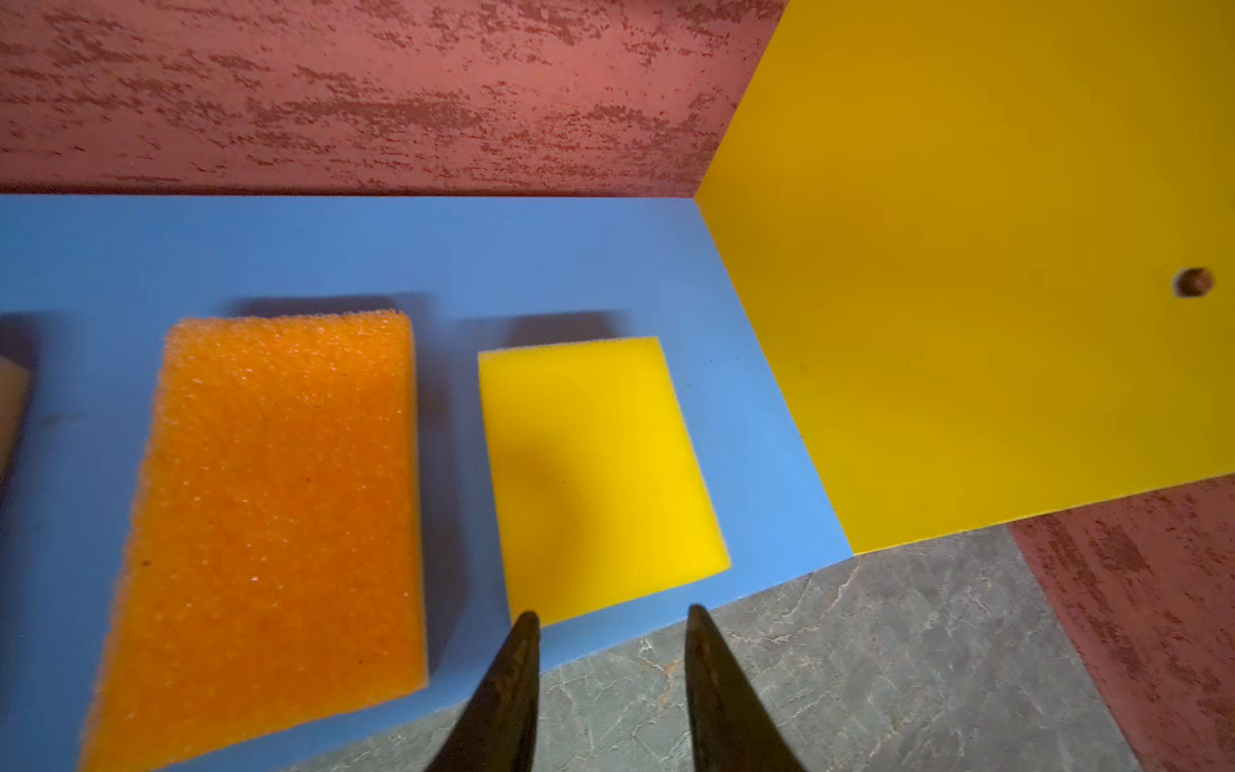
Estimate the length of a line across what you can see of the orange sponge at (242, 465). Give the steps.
Actual span ≈ 11.4 cm
Endpoints: (237, 318), (254, 737)
Apparent span = sqrt((254 - 237)^2 + (737 - 318)^2) = 419 px
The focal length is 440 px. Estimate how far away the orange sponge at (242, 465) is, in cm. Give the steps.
Depth = focal length * actual span / apparent span = 440 * 11.4 / 419 = 12.0 cm
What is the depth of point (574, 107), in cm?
29.2
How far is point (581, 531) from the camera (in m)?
0.133
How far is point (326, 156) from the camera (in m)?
0.282
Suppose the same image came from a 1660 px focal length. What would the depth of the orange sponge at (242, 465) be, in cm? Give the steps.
Depth = focal length * actual span / apparent span = 1660 * 11.4 / 419 = 45.2 cm
